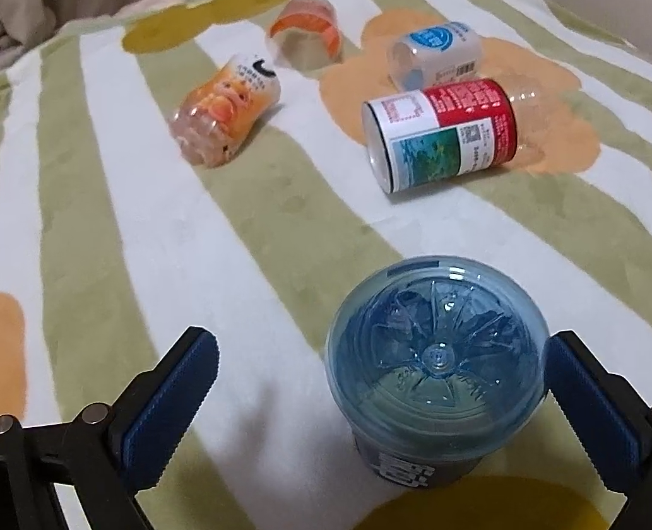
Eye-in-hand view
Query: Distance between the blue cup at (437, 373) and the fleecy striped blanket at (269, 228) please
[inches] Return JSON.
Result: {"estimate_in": 6.2}
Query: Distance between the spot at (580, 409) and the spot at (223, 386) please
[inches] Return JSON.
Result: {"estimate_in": 6.0}
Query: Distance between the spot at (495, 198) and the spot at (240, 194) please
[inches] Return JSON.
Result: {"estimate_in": 6.8}
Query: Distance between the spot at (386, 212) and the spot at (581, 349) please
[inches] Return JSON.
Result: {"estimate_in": 6.6}
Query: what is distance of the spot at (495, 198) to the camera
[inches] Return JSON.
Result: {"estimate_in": 9.3}
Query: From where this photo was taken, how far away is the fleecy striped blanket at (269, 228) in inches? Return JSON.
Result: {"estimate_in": 9.4}
